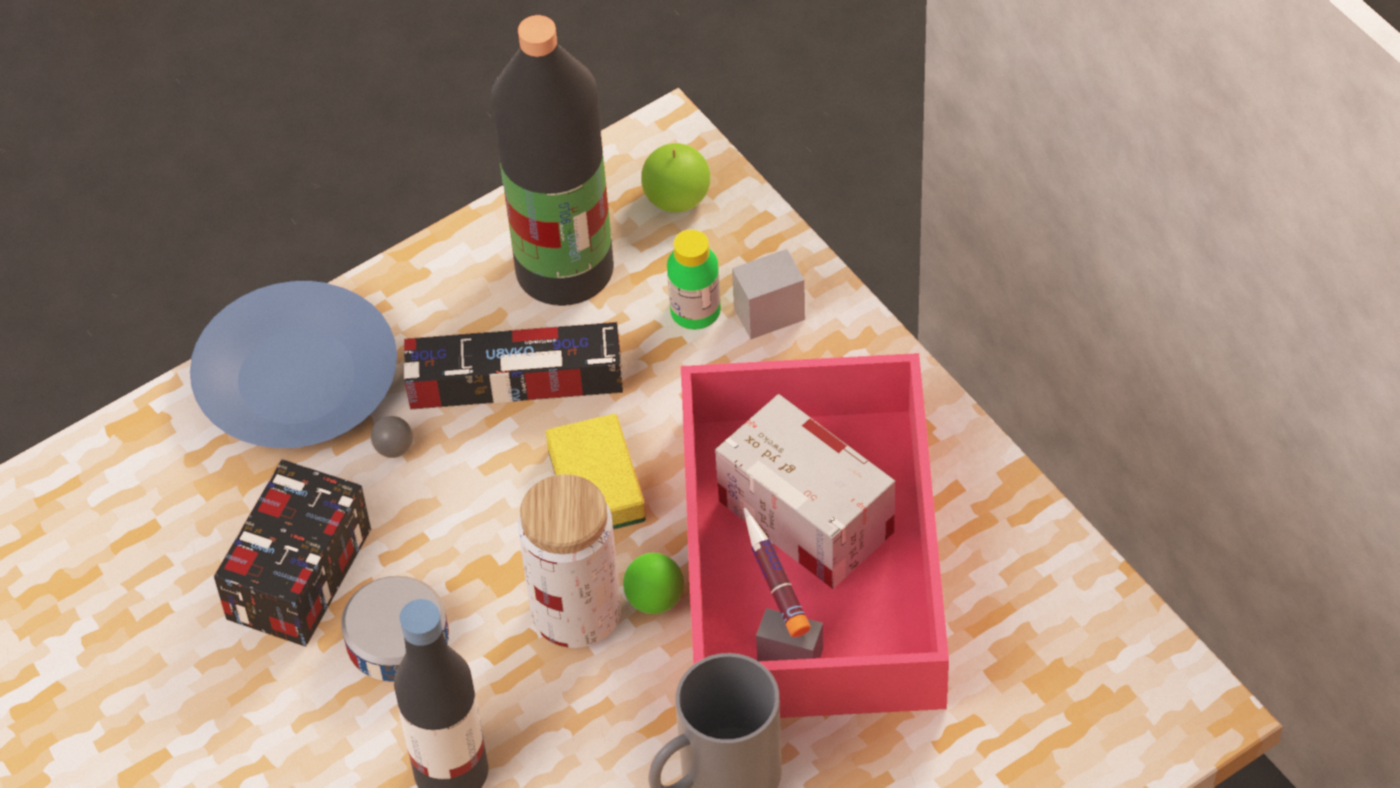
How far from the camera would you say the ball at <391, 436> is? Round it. About 9 feet.
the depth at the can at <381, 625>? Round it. About 9 feet.
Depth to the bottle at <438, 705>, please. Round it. About 8 feet.
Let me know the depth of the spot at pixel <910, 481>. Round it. About 9 feet.
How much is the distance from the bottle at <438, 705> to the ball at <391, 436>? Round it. About 1 foot.
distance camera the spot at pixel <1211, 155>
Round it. About 9 feet.
